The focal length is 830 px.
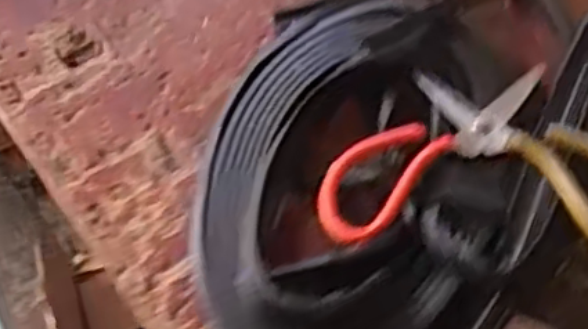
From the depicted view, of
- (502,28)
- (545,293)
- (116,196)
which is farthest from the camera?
(502,28)

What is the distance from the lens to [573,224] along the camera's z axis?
51.7cm

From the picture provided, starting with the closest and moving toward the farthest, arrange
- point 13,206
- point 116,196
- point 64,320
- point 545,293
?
1. point 545,293
2. point 116,196
3. point 64,320
4. point 13,206

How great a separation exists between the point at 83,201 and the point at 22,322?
0.864 m

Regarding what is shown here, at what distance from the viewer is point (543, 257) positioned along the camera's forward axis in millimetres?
506

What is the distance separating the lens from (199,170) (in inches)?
22.04

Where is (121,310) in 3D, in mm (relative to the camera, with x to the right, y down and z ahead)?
(-249, 210, 1184)

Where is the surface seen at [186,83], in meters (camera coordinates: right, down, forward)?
(-0.078, -0.059, 0.597)

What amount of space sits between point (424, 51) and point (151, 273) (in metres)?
0.235

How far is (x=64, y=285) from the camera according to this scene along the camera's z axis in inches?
47.28

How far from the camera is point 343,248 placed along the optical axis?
494mm

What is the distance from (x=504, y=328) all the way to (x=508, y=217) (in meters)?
0.068

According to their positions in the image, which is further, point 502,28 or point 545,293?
point 502,28

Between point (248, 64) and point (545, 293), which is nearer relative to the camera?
point (545, 293)

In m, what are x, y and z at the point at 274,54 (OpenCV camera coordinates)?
(-0.014, -0.078, 0.581)

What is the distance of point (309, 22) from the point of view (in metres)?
0.588

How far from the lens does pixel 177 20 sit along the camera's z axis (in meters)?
0.629

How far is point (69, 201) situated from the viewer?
55.4cm

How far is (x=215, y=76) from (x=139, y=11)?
0.287 ft

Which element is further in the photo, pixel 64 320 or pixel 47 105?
pixel 64 320

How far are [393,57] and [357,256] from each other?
146mm

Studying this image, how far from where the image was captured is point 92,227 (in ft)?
1.805

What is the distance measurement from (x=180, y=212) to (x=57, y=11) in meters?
0.204
